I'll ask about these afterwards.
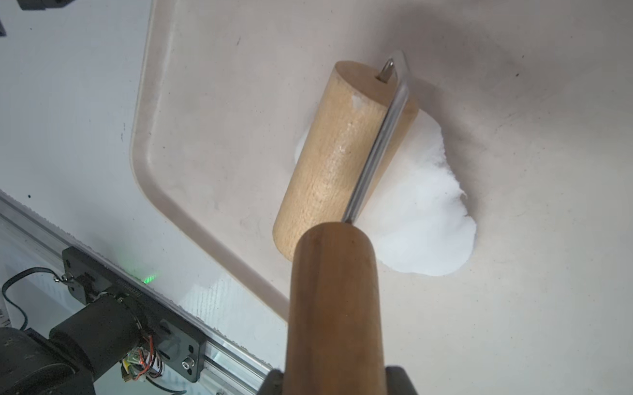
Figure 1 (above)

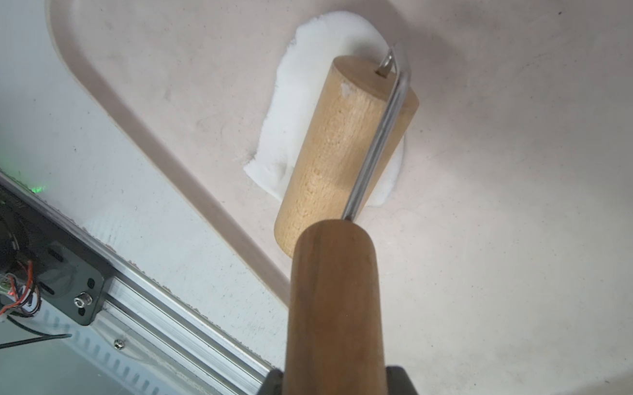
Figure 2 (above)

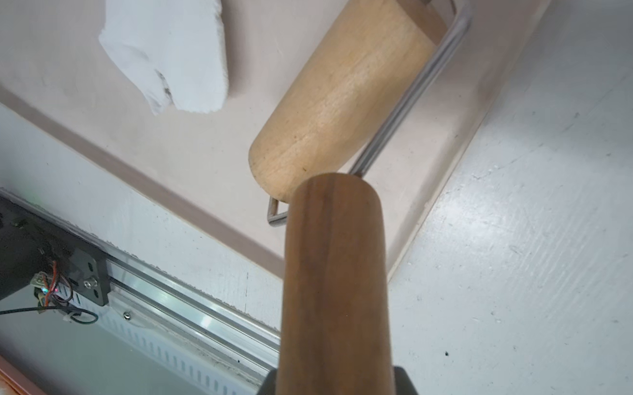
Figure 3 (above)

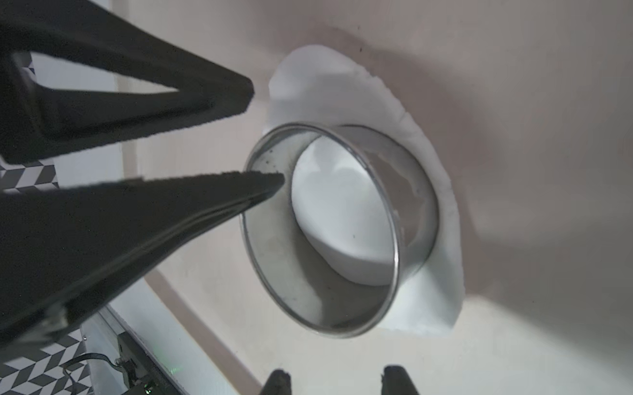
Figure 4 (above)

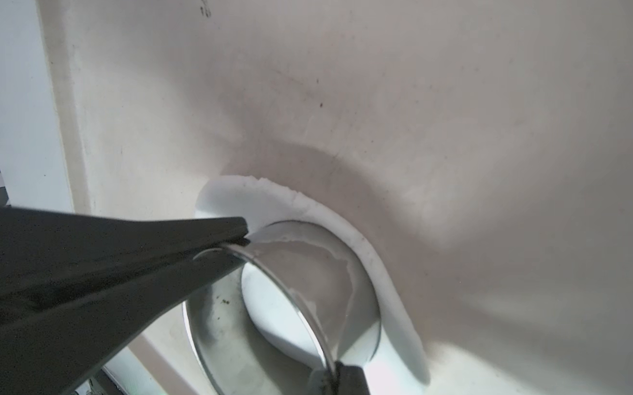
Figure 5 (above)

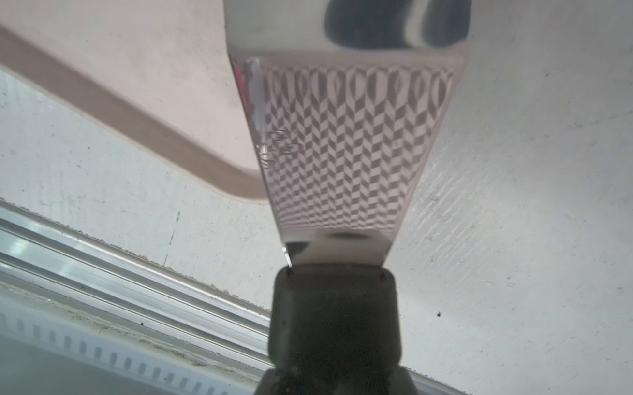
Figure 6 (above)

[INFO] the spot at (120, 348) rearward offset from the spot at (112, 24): 118 millimeters.
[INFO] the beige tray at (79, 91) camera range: 130 millimeters.
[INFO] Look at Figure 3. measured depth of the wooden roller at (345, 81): 118 millimeters.
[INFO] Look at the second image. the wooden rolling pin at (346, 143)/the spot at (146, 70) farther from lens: The spot at (146, 70).
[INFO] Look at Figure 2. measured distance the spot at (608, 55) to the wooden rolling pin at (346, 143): 127 millimeters.
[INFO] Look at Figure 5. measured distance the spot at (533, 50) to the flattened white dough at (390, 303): 76 millimeters.
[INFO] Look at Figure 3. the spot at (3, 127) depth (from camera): 314 millimeters.
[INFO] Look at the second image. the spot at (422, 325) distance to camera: 223 millimeters.
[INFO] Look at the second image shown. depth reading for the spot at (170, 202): 231 millimeters.
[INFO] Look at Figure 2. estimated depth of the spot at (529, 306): 204 millimeters.
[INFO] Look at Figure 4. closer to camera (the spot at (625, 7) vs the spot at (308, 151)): The spot at (625, 7).
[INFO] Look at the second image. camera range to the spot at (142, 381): 311 millimeters.
